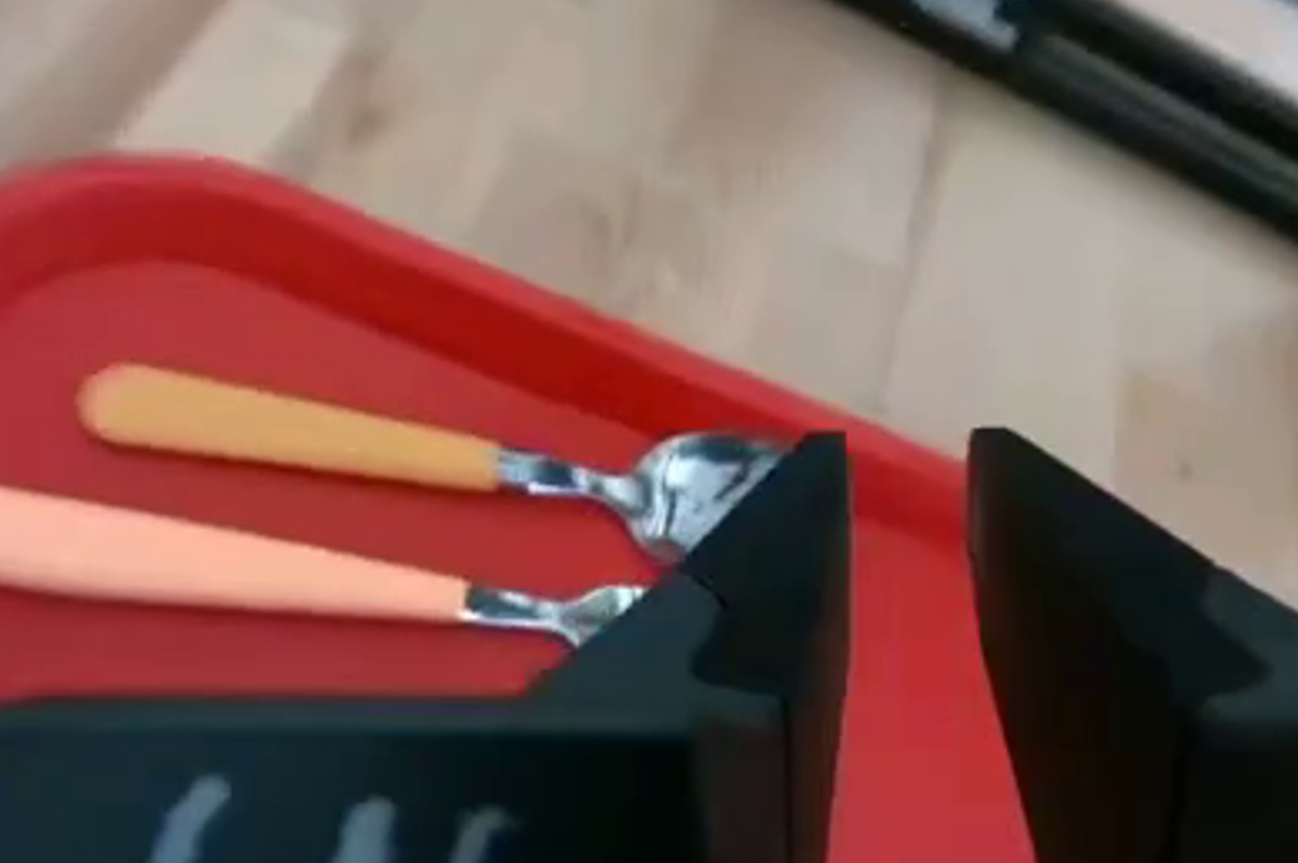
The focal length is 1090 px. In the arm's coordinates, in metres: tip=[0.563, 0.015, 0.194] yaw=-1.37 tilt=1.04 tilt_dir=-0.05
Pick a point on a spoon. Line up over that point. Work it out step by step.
Spoon: at (148, 409)
Going straight down, the gripper lands at: (537, 797)
Error right in the image ≈ -0.100 m
Error up in the image ≈ 0.070 m
Image right, in the arm's axes = (cos(yaw), sin(yaw)) = (cos(-1.37), sin(-1.37)) = (0.199, -0.980)
Image up, in the arm's axes = (-sin(yaw), cos(yaw)) = (0.980, 0.199)
Move = error right * image right + error up * image up = -0.100 * (0.199, -0.980) + 0.070 * (0.980, 0.199) = (0.049, 0.112) m
Goal = tip + move = (0.563, 0.015) + (0.049, 0.112) = (0.612, 0.127) m
Distance to move = sqrt(0.049^2 + 0.112^2) = 0.122 m
Already lined up (within 0.02 m)? 0.122 >= 0.02, so no
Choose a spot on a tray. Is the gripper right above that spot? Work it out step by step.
Tray: at (172, 262)
Going straight down, the gripper lands at: (537, 797)
Error right in the image ≈ -0.109 m
Error up in the image ≈ 0.112 m
Image right, in the arm's axes = (cos(yaw), sin(yaw)) = (cos(-1.37), sin(-1.37)) = (0.199, -0.980)
Image up, in the arm's axes = (-sin(yaw), cos(yaw)) = (0.980, 0.199)
Move = error right * image right + error up * image up = -0.109 * (0.199, -0.980) + 0.112 * (0.980, 0.199) = (0.088, 0.129) m
Goal = tip + move = (0.563, 0.015) + (0.088, 0.129) = (0.651, 0.144) m
Distance to move = sqrt(0.088^2 + 0.129^2) = 0.156 m
Lined up (within 0.02 m)? 0.156 >= 0.02, so no
